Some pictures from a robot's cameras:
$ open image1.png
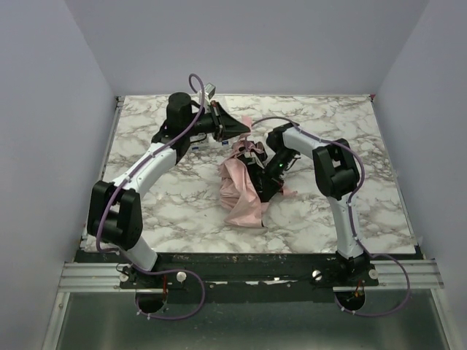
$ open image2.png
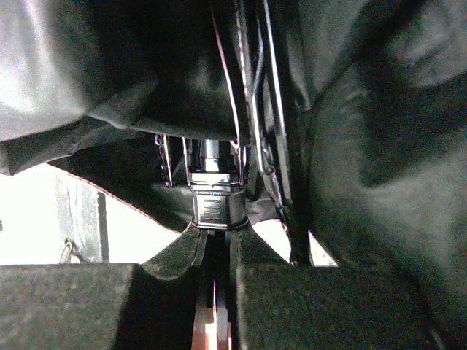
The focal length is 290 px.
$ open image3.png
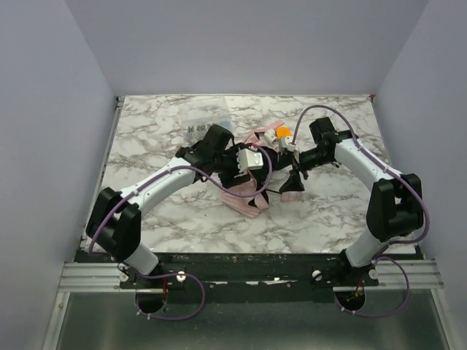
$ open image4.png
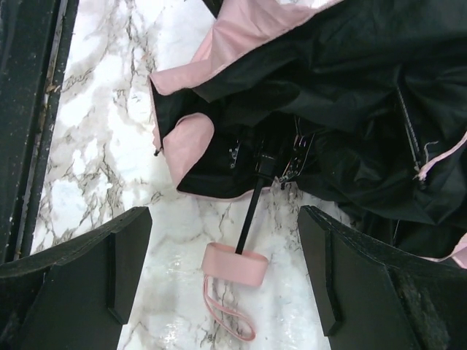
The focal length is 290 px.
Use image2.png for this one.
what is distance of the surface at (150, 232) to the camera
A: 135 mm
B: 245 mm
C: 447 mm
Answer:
B
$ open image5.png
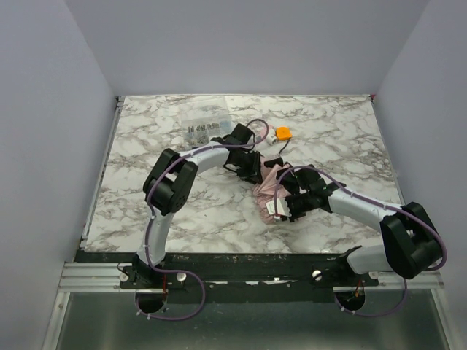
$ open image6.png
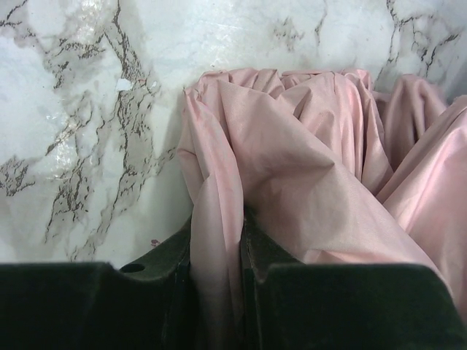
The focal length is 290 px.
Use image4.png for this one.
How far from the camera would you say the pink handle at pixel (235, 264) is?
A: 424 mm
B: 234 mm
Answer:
B
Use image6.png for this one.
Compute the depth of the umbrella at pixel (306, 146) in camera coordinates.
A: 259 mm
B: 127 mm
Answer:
B
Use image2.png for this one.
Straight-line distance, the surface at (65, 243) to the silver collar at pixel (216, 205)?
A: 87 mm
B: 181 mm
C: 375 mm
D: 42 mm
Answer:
C
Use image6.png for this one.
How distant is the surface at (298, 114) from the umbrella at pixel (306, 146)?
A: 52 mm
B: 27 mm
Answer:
B
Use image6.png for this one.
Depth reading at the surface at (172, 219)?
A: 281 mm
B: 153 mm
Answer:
B
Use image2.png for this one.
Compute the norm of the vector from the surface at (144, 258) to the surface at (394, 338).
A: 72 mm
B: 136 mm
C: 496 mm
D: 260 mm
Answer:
D
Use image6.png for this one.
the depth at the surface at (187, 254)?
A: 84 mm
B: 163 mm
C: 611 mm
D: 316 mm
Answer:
A
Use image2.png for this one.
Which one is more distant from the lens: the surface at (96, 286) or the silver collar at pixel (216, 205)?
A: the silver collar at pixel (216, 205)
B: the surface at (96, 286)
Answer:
A
